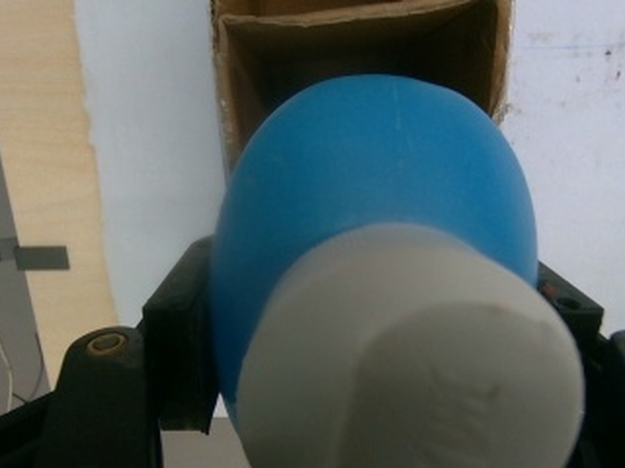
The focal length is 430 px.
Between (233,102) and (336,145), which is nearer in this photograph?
(336,145)

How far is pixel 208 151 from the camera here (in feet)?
1.034

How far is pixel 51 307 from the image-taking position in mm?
359

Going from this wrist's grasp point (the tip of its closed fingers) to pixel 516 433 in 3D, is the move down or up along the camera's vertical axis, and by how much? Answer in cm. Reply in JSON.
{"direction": "down", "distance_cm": 1.7}

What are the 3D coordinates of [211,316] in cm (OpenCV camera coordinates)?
(-1.9, 1.5, 7.8)

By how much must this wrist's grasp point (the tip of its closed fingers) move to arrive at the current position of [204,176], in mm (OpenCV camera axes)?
(-91, -51, 206)

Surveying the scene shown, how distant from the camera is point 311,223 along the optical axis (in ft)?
0.218

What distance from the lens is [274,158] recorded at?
0.073 m

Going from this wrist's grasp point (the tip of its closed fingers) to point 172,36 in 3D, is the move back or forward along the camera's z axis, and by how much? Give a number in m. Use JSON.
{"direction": "forward", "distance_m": 0.181}

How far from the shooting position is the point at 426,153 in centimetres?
7.0

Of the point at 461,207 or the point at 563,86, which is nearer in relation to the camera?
the point at 461,207

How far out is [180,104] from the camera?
0.307m

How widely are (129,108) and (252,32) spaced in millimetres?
190

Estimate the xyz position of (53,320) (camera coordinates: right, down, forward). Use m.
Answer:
(-0.224, 0.075, 0.362)

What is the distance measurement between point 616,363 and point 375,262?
0.044 m

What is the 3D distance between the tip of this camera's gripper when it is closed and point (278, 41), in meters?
0.115

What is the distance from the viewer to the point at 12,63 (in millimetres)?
310

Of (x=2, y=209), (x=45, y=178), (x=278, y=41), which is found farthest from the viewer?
(x=2, y=209)

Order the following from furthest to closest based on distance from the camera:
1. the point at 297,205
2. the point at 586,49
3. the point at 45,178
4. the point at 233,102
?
the point at 45,178 > the point at 586,49 > the point at 233,102 > the point at 297,205

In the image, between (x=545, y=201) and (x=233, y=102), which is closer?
(x=233, y=102)

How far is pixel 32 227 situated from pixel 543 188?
0.405 metres

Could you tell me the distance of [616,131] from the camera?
1.014 feet

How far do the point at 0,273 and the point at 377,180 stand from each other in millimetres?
1226

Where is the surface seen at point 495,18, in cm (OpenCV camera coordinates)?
(6.1, -7.2, 14.2)

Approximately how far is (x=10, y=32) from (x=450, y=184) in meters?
0.365

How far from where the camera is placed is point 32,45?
30.6cm

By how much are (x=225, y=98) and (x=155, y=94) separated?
188 mm
